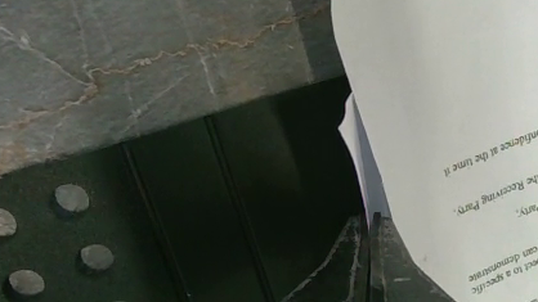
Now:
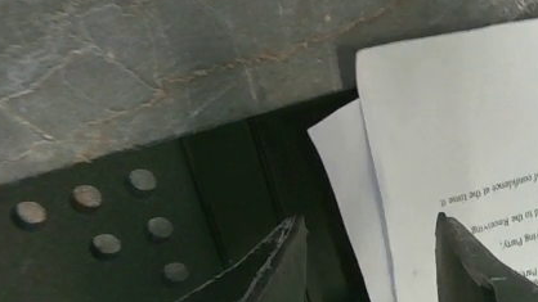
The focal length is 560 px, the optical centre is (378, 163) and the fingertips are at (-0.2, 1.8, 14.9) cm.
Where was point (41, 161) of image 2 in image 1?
out of view
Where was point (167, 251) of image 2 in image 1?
[107, 286]
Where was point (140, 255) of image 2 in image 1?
[72, 294]
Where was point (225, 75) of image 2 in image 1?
[175, 64]
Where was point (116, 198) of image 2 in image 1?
[37, 223]
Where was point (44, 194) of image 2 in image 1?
out of view
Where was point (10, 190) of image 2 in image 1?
out of view
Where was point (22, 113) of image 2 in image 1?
out of view
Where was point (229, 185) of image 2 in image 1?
[184, 200]
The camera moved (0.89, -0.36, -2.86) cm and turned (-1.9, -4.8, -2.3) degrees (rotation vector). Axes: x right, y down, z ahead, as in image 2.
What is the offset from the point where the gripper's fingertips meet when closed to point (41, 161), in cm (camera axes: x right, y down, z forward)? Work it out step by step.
In image 1: out of view, so can't triangulate
Estimated depth ≈ 15.1 cm
Right of the camera = (x − centre x) × depth / focal length = (41 − 378) × 15.1 / 560 = -9.1 cm
Down from the camera = (y − centre y) × depth / focal length = (161 − 163) × 15.1 / 560 = -0.1 cm
Offset = (right, down, depth) − fingertips = (-9.1, -0.1, 15.1) − (-0.2, 1.8, 14.9) = (-8.9, -1.9, 0.2) cm
Between the fingers? no
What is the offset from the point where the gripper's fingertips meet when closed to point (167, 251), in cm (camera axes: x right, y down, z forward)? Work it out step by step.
In image 1: (107, 286)
Lens distortion: small
Corrected for the turn = (107, 286) rotated by (1.9, 4.8, 2.3) degrees = (160, 253)
Shift in x = 160 − 167 = -7 px, too small to triangulate
Estimated depth ≈ 16.6 cm
Right of the camera = (x − centre x) × depth / focal length = (167 − 378) × 16.6 / 560 = -6.3 cm
Down from the camera = (y − centre y) × depth / focal length = (251 − 163) × 16.6 / 560 = 2.6 cm
Offset = (right, down, depth) − fingertips = (-6.3, 2.6, 16.6) − (-0.2, 1.8, 14.9) = (-6.1, 0.8, 1.7) cm
Between the fingers? no
